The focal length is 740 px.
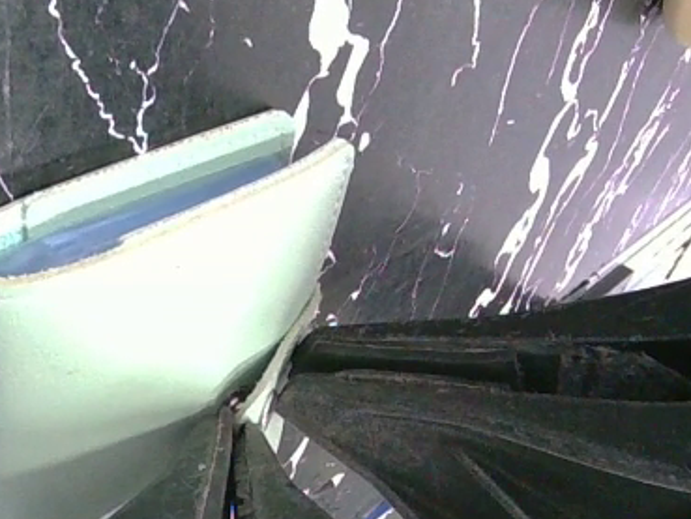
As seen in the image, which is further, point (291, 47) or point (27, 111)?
point (291, 47)

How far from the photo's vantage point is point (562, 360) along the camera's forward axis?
0.146 metres

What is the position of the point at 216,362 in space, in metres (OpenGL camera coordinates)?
(-0.024, -0.019, -0.134)

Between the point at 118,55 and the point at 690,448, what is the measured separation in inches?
4.13

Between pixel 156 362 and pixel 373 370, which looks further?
pixel 373 370

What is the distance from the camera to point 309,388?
147mm

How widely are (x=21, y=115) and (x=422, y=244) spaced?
0.488 feet

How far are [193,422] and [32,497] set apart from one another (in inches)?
1.31

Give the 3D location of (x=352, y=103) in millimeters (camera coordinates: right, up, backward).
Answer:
(1, 32, -159)

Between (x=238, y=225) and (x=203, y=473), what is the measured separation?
1.63 inches

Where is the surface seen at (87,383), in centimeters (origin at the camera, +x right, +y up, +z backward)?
(-4.1, -1.9, -11.2)

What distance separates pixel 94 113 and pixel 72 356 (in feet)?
0.119

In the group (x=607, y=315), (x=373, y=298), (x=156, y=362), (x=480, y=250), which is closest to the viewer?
(x=156, y=362)

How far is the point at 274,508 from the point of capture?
0.092m

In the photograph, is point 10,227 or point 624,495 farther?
point 624,495

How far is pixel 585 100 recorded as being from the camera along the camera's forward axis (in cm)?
28.0

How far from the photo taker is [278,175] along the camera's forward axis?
131 millimetres

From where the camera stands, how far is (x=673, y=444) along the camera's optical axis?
0.121 m

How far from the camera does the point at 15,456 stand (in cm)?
11.2

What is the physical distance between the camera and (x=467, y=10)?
0.585 feet

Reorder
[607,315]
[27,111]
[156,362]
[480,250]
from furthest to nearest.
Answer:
1. [480,250]
2. [607,315]
3. [156,362]
4. [27,111]

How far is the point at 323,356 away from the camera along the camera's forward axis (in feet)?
0.515

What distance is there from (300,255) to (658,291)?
0.222 feet
